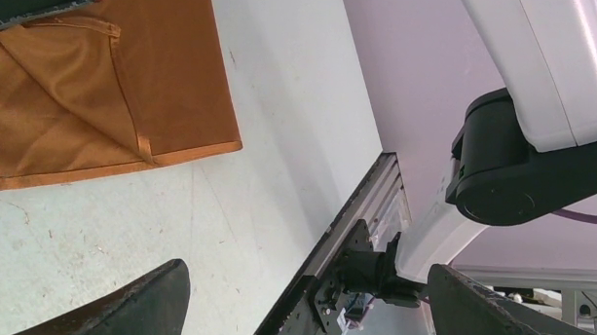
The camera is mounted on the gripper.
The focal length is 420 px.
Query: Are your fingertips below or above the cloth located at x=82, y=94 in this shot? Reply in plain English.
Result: The fingertips appear below the cloth located at x=82, y=94 in the shot.
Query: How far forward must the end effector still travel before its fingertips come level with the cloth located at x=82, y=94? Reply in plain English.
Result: Along where the gripper points, the separation between its tips and the cloth located at x=82, y=94 is 7.4 inches.
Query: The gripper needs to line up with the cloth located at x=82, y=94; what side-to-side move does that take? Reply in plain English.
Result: With respect to the gripper tips, the lateral displacement of the cloth located at x=82, y=94 is 6.6 inches left.
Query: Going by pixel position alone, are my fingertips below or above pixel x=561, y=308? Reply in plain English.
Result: The fingertips appear above pixel x=561, y=308 in the photo.
